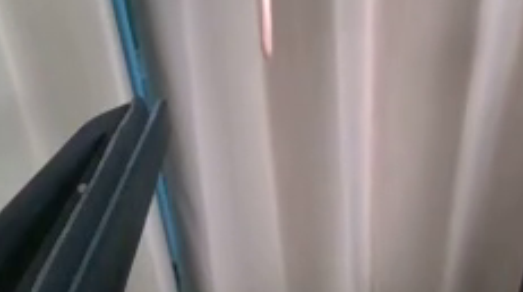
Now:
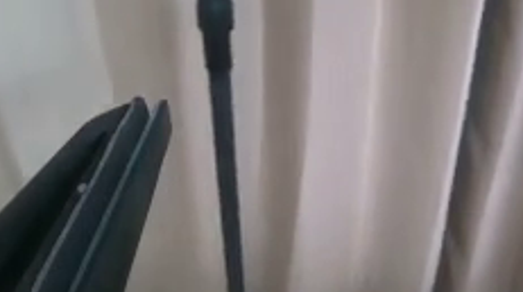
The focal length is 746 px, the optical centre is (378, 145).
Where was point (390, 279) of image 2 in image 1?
out of view
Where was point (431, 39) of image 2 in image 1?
[84, 110]
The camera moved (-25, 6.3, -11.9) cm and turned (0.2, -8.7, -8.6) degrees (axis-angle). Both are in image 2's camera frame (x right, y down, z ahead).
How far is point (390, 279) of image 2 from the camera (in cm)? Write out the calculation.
Same point in image 1: out of view, so can't triangulate
Depth ≈ 127.9 cm
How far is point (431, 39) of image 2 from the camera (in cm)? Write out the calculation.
Same point in image 1: (84, 110)
Lens distortion: small
Without the rotation = (84, 110) rotated by (-0.2, 8.7, 8.6) degrees = (216, 81)
Disparity in x = 216 − 431 = -215 px
Pixels from centre = 216 − 378 = -162 px
Depth = (focal length × move right − pixels from centre × move ahead) ÷ disparity = (746 × (-25) − (-162) × (-11.9)) ÷ (-215) = (-18650 − 1927.8) ÷ (-215) = -20577.8 ÷ (-215) = 95.7 cm
